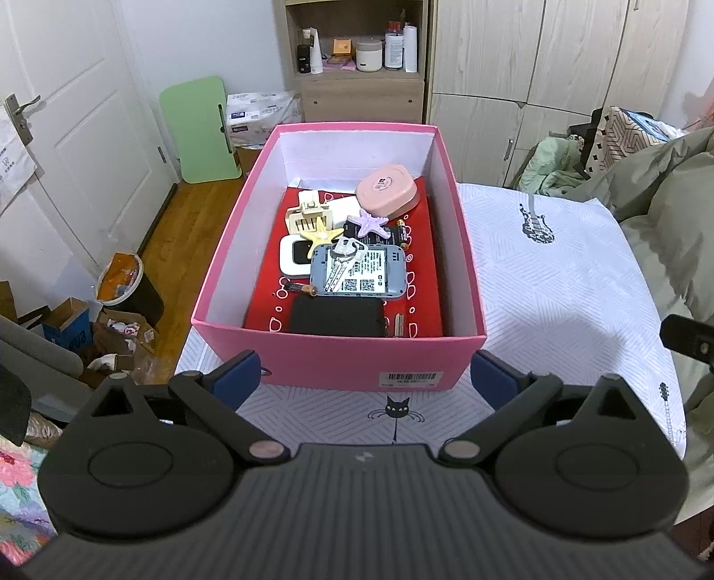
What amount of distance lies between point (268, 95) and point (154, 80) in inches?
25.64

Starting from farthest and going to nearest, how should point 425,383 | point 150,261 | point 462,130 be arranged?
point 150,261 → point 462,130 → point 425,383

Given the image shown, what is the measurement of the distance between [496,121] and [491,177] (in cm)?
27.2

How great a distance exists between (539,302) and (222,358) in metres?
0.330

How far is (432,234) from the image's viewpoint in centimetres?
38.5

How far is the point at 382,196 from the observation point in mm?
382

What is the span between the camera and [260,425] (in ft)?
0.879

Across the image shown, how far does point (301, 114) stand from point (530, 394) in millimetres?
1428

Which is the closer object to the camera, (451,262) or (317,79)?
(451,262)

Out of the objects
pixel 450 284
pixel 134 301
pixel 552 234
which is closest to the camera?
pixel 450 284

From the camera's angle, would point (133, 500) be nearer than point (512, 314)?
Yes

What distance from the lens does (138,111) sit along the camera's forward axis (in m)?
1.183

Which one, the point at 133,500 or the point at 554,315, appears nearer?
the point at 133,500

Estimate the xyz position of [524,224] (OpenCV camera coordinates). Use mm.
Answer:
(223, -73, 417)

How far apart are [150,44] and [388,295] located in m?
1.642

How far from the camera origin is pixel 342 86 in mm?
1035

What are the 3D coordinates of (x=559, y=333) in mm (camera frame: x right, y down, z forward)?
(216, 62, 316)

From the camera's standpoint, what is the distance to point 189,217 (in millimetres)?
1457

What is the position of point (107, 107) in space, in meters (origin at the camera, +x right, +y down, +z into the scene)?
(-1.074, -0.719, 0.966)

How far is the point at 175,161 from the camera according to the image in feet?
5.057

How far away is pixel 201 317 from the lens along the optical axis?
221 millimetres

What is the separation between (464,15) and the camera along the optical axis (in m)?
0.775

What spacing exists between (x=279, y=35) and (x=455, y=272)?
54.05 inches
